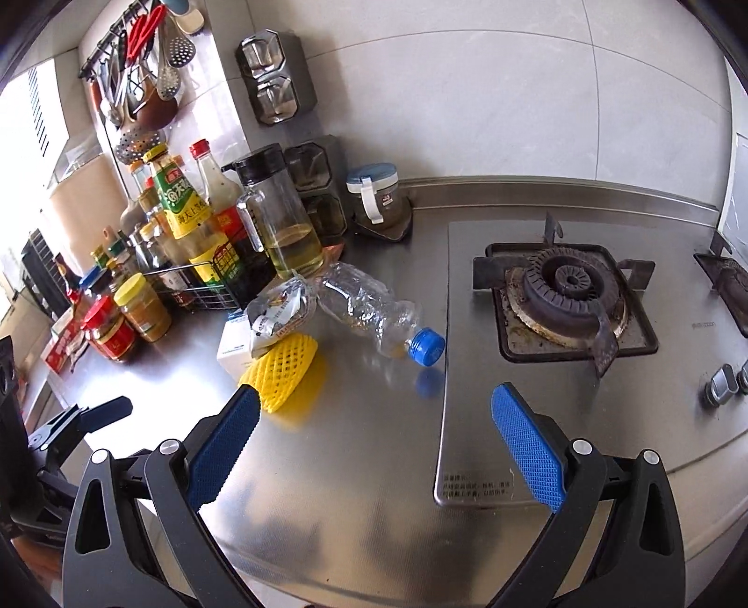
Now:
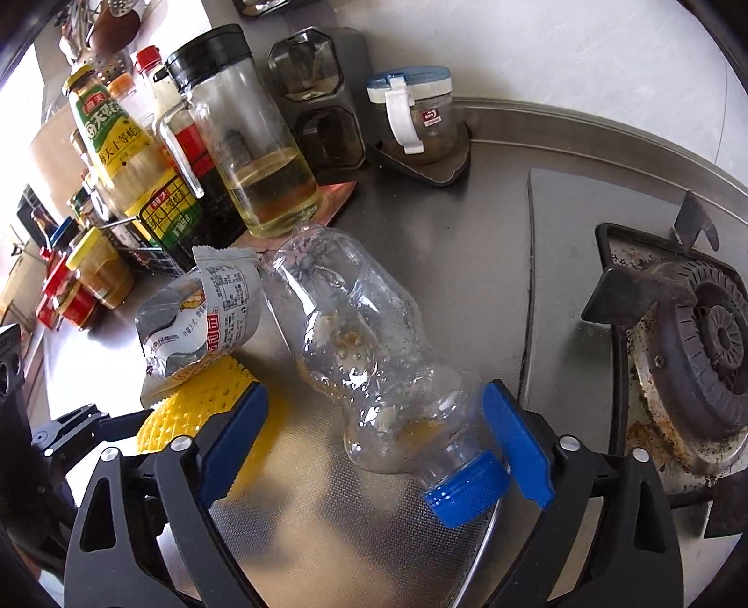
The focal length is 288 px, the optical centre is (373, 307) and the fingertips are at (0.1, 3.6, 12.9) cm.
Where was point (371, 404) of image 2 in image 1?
[379, 319]
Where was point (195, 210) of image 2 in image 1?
[240, 262]
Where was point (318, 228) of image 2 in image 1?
[340, 263]
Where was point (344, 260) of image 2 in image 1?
[356, 275]
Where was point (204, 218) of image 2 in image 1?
[245, 268]
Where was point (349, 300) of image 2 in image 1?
[363, 292]
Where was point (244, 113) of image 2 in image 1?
[283, 202]
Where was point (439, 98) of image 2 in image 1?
[391, 187]
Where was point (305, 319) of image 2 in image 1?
[346, 300]
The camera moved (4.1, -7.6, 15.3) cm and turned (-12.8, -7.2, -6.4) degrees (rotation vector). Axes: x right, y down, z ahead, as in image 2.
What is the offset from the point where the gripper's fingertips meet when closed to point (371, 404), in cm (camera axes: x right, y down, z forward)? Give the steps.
Match in image 1: (379, 319)
Lens distortion: small
Corrected for the turn = (379, 319) rotated by (12.8, 7.2, 6.4) degrees = (418, 257)
Parallax in y = 257 − 404 = -147 px
Pixels from centre = 257 − 307 = -50 px
Depth = (focal length × move down − pixels from centre × move ahead) / parallax = (288 × (-7.6) − (-50) × 15.3) / (-147) = (-2188.8 − (-765)) / (-147) = -1423.8 / (-147) = 9.7 cm
Right of the camera ≈ 0.0 cm
Down from the camera ≈ 3.4 cm
From the fingertips = (right, down, depth) − fingertips = (0.0, 3.4, 9.7) − (0.1, 3.6, 12.9) = (-0.1, -0.2, -3.2) cm
Between the fingers? maybe
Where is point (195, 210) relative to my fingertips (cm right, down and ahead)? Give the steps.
Match in image 1: (240, 262)
Lens distortion: too large to triangulate
Estimated depth ≈ 23.2 cm
Right of the camera ≈ -17.5 cm
Down from the camera ≈ -9.5 cm
From the fingertips = (right, down, depth) − fingertips = (-17.5, -9.5, 23.2) − (0.1, 3.6, 12.9) = (-17.6, -13.1, 10.3) cm
Between the fingers? no
